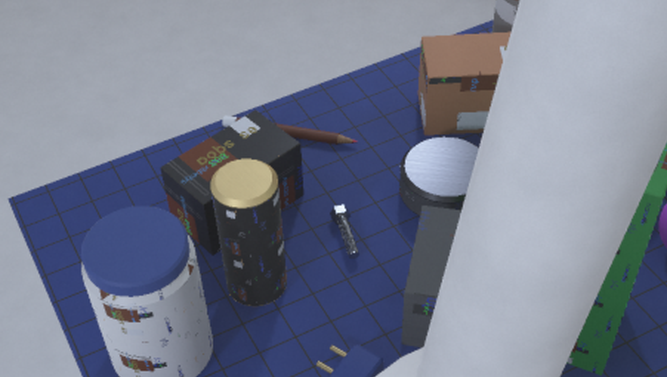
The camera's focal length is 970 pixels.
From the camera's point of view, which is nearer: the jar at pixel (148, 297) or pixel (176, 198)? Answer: The jar at pixel (148, 297).
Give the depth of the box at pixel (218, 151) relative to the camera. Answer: 87.1 cm.
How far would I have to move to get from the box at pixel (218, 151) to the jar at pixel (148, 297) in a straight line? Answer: 21.5 cm.
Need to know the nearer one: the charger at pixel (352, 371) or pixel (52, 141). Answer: The charger at pixel (352, 371).
